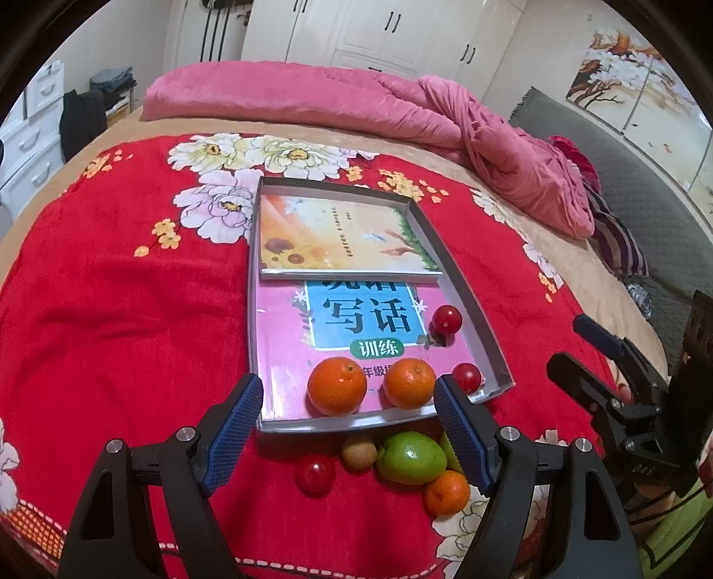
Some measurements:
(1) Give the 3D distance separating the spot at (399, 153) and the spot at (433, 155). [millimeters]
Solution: 155
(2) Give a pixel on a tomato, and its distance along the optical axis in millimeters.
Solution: (315, 475), 151 mm
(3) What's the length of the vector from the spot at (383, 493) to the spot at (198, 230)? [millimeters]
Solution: 299
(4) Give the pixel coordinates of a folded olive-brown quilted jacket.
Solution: not visible
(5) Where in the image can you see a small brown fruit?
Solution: (358, 452)
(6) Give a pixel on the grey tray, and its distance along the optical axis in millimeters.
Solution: (472, 312), 280 mm
